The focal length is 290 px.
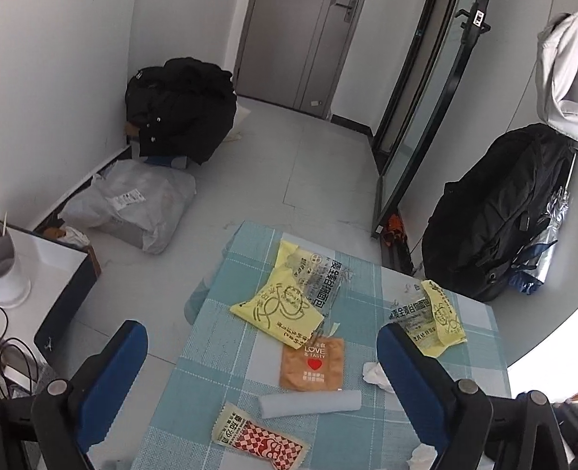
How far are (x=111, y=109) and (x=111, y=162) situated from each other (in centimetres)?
22.5

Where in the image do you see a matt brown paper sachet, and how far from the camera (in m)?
[311,365], 0.263 m

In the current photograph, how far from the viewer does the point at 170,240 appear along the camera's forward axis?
888 mm

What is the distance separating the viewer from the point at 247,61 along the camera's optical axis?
2.111 metres

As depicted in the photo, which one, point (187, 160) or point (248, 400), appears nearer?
point (248, 400)

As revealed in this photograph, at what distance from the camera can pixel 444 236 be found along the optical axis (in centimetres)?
64.6

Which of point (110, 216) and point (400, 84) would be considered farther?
point (400, 84)

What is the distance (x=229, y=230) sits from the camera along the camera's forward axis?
3.306 ft

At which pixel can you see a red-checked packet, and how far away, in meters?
[261, 443], 0.192 meters

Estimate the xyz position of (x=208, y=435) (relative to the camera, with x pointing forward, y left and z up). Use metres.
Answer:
(0.189, 0.061, -0.162)

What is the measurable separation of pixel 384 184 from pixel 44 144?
4.877ft

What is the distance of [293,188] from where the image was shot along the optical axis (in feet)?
4.412

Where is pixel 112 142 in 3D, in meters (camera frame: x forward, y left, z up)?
(0.971, 0.692, 0.379)

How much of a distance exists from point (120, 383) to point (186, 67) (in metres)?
1.098

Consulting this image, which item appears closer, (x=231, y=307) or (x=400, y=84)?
(x=231, y=307)

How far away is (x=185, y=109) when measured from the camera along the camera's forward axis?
88.3cm

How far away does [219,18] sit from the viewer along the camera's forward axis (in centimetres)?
157.9

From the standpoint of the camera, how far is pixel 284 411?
0.218 m

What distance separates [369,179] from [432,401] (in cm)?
169.5
